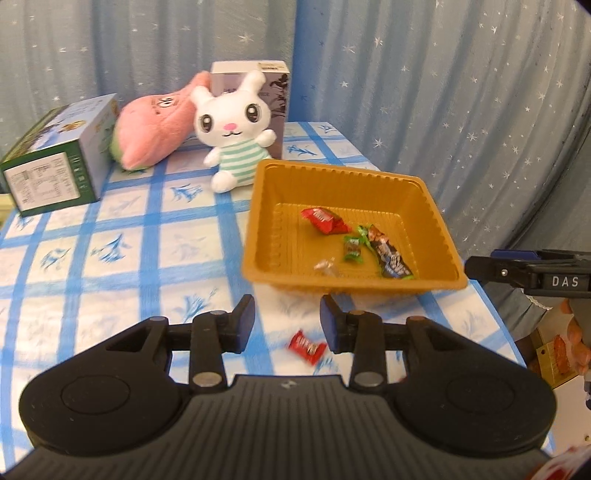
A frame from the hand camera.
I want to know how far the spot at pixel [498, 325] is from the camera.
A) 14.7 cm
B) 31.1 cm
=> B
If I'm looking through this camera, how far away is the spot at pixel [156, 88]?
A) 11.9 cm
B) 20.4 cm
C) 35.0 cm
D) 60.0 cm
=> D
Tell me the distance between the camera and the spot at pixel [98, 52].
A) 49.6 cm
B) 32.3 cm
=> A
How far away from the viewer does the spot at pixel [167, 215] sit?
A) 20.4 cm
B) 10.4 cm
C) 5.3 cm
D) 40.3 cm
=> D
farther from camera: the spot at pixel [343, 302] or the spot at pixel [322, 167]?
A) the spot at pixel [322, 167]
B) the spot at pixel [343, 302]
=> A
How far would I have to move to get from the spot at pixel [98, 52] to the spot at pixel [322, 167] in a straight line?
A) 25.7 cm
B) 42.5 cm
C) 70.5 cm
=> C
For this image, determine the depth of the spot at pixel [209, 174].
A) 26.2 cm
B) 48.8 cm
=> B
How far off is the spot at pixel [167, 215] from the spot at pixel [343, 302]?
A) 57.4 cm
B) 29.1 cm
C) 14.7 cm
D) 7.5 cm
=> B
